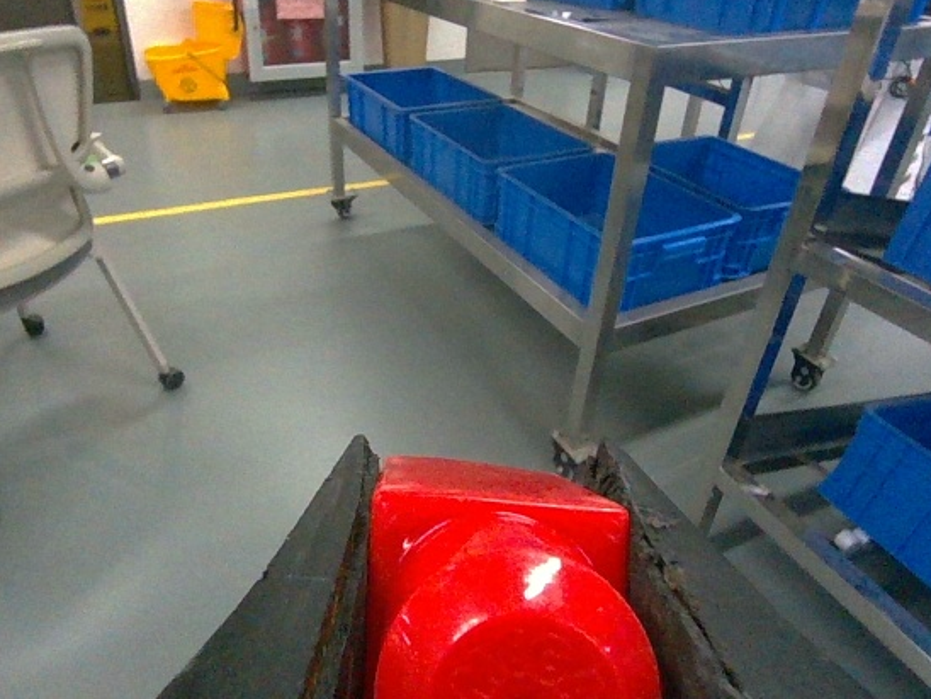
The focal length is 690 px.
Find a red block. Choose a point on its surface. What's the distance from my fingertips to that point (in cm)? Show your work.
Where the fingertips would meet: pixel (474, 462), depth ≈ 10.1 cm
Red block: pixel (507, 587), depth ≈ 6.6 cm
Forward = object depth - fingertip depth = 6.6 - 10.1 = -3.5 cm
Right of the fingertips ≈ 0.0 cm
Down from the fingertips ≈ 0.4 cm
Total distance = √(forward² + right² + down²) = √((-3.5)² + 0.0² + 0.4²) = 3.5 cm
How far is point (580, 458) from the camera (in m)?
1.397
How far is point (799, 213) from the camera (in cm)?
91.7
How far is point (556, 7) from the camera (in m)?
1.398
